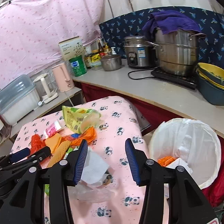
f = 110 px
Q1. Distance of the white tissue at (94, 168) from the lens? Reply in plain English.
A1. The z-distance from the camera to the white tissue at (94, 168) is 21.7 cm.

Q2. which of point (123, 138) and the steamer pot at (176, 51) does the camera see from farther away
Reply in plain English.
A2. Seen from the camera, of point (123, 138) and the steamer pot at (176, 51) the further one is the steamer pot at (176, 51).

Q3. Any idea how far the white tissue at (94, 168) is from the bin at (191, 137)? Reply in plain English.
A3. As the crow flies, the white tissue at (94, 168) to the bin at (191, 137) is 36.4 cm.

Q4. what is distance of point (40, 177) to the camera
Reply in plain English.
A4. Point (40, 177) has a depth from the camera of 5.8 cm.

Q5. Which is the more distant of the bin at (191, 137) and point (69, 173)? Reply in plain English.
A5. Of the bin at (191, 137) and point (69, 173), the one sitting further away is the bin at (191, 137).

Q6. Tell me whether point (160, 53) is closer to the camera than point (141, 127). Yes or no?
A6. Yes

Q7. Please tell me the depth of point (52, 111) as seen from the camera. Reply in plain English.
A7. In this image, the depth of point (52, 111) is roughly 70.3 cm.

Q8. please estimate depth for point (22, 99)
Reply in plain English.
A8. The estimated depth of point (22, 99) from the camera is 59.5 cm.

